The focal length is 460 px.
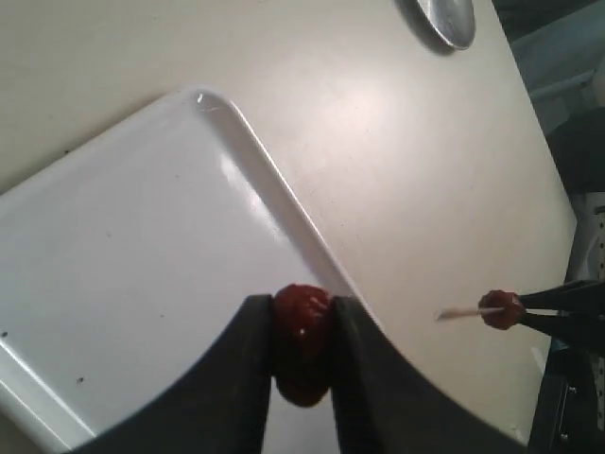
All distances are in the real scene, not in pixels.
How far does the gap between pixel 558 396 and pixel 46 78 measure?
614 millimetres

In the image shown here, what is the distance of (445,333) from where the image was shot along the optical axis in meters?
0.447

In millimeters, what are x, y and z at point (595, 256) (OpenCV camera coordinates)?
(507, 88, 811)

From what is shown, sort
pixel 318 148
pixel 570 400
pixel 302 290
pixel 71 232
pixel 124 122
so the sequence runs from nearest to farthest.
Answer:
pixel 302 290
pixel 71 232
pixel 124 122
pixel 318 148
pixel 570 400

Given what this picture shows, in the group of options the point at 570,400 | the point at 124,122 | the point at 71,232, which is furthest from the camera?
the point at 570,400

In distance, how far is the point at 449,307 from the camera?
46.3 cm

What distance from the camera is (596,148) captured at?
2.838 feet

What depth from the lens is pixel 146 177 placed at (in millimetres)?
253

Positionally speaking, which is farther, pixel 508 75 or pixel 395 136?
pixel 508 75

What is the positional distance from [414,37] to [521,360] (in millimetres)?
399

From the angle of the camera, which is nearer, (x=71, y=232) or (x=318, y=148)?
(x=71, y=232)

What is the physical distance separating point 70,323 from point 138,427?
0.559ft

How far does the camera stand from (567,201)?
0.844m

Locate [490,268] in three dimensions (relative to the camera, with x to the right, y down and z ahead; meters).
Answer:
(0.222, 0.073, 0.550)

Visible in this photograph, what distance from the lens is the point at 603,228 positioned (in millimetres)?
829

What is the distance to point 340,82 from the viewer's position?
0.408 metres

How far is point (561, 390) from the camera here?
0.566 m

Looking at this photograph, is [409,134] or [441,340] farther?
[409,134]

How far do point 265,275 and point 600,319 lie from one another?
0.210 m

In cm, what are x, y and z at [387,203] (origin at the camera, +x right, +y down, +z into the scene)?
(7.8, -0.2, 42.2)

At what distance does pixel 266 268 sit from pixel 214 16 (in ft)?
0.567

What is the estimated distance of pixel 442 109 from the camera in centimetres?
54.8

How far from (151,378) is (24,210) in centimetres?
10.0
